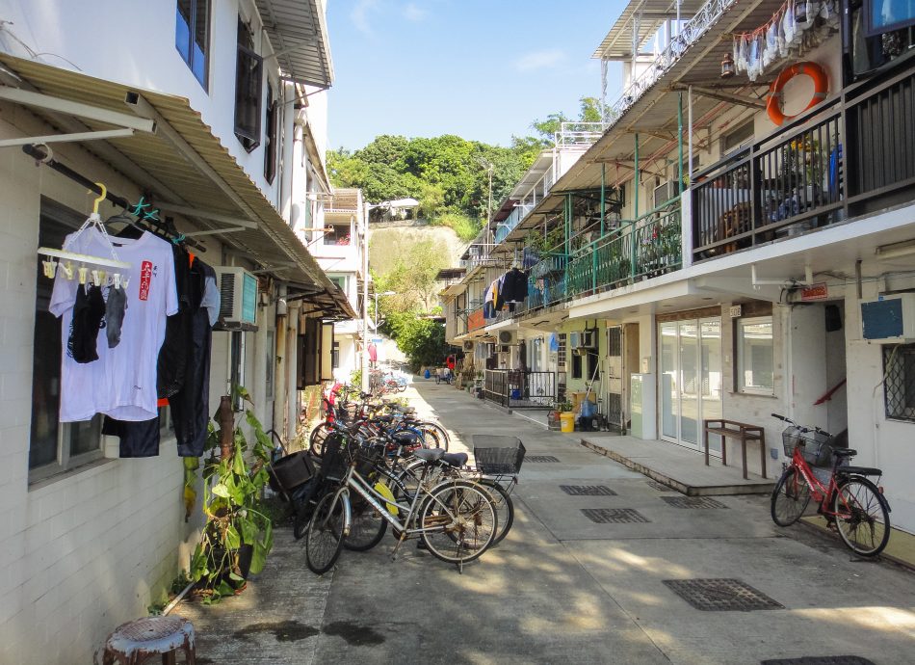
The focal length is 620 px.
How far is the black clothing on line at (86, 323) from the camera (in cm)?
309.6
